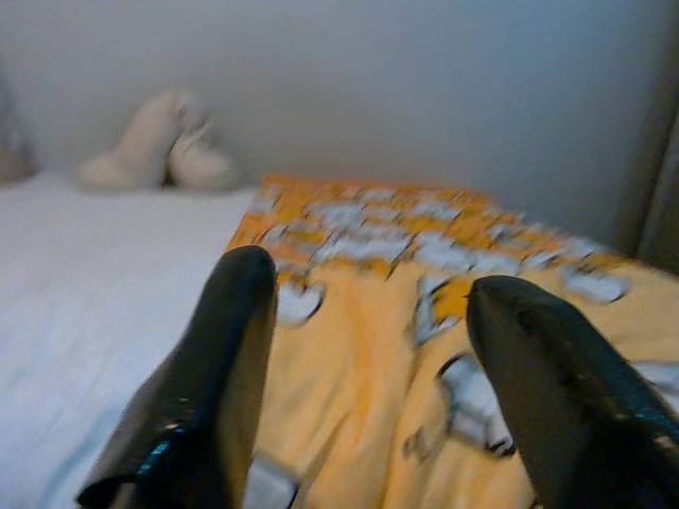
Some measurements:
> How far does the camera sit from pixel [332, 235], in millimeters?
886
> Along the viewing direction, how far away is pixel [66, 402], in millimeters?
398
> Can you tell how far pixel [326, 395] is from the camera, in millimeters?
386
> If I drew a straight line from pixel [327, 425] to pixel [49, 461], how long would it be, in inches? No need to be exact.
9
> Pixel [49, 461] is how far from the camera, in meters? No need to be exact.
0.35
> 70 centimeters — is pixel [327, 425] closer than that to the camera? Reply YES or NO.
YES
